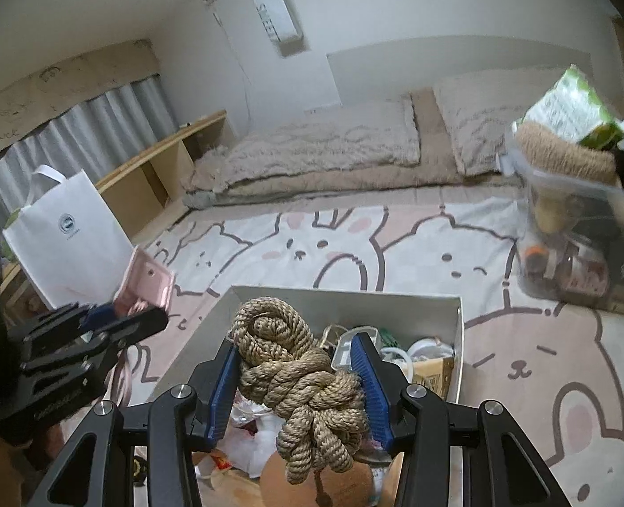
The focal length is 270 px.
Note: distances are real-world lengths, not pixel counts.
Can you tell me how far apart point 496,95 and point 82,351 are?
0.957m

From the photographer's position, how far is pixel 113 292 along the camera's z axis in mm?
533

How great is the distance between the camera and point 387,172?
68.7cm

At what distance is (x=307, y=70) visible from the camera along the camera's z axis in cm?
95.5

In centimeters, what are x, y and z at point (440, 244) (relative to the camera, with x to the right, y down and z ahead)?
(23.9, -1.9, 47.0)

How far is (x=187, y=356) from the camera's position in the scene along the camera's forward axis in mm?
306

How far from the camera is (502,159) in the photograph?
33.7 cm

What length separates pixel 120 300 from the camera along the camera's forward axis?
0.496 feet

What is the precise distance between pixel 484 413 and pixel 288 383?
0.066 m

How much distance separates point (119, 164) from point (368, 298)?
1259 millimetres

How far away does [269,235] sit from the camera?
26.83 inches

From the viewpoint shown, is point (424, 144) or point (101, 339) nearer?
point (101, 339)

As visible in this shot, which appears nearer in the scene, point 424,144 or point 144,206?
point 424,144

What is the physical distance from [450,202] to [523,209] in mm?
232

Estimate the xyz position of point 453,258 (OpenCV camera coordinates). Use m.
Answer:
(0.247, 0.006, 0.434)

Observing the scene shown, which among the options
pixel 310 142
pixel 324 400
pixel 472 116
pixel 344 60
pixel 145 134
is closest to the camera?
pixel 324 400

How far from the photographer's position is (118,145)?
37.40 inches

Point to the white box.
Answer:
(458, 319)
